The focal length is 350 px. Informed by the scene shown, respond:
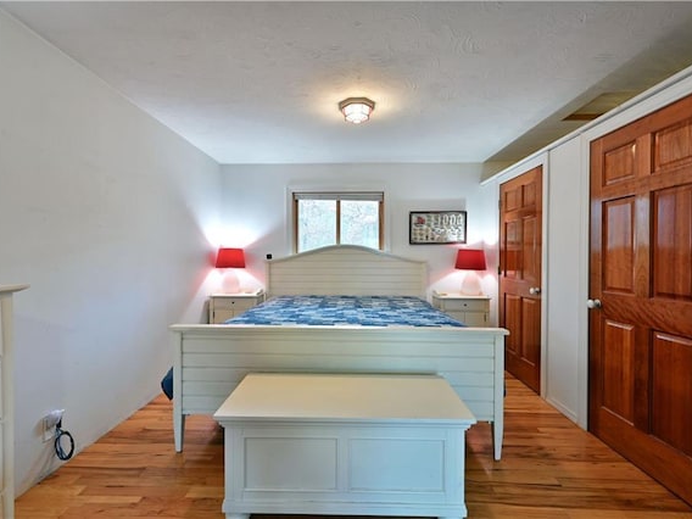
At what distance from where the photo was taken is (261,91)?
2244mm

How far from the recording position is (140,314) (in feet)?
8.36

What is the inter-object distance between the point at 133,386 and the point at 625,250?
3270 mm

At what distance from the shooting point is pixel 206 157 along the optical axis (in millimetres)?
3756

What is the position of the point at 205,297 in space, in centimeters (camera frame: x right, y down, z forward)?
(-154, 42, 379)

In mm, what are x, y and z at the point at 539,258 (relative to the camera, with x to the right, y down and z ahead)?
(1553, -5, 2815)

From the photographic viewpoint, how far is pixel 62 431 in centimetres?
183

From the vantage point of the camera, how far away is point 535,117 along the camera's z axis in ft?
8.96

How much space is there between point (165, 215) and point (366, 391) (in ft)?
7.38

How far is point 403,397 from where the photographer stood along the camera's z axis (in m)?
1.64

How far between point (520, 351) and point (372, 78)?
2613mm

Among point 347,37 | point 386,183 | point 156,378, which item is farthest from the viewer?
point 386,183

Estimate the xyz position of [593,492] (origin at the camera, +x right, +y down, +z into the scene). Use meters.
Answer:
(1.20, 1.13, 1.69)

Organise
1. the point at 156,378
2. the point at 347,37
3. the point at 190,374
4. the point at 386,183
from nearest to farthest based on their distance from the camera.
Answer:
the point at 347,37, the point at 190,374, the point at 156,378, the point at 386,183

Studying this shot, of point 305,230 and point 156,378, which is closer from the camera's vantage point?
point 156,378

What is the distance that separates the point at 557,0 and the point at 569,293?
1787 mm

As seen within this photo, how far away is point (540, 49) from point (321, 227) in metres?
2.83

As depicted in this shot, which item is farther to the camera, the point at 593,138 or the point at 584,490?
the point at 593,138

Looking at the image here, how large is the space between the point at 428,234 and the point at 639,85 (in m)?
2.25

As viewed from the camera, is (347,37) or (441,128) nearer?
(347,37)

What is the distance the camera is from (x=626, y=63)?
1.92 metres

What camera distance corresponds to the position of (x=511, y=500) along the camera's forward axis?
5.37 feet

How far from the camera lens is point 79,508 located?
156 cm
